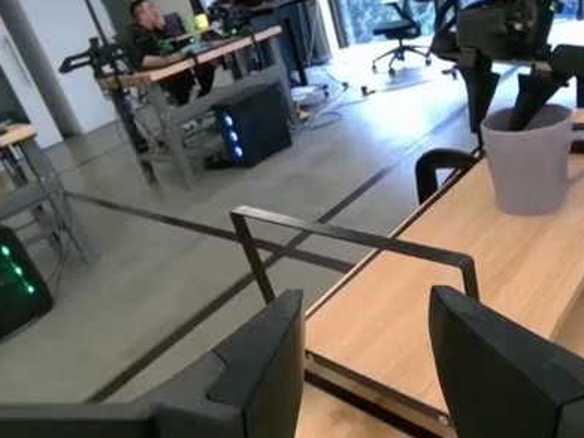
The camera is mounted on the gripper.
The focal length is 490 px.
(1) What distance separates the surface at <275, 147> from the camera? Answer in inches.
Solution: About 145.8 inches.
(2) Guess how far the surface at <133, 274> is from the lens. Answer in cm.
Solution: The surface at <133, 274> sits about 265.4 centimeters away.
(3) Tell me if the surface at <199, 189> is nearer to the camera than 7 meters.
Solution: yes
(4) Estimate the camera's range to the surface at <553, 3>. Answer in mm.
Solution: I'd estimate 457 millimeters.
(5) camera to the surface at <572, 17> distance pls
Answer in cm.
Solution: Around 407.5 centimeters.
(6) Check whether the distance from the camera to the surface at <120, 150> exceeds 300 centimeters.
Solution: yes
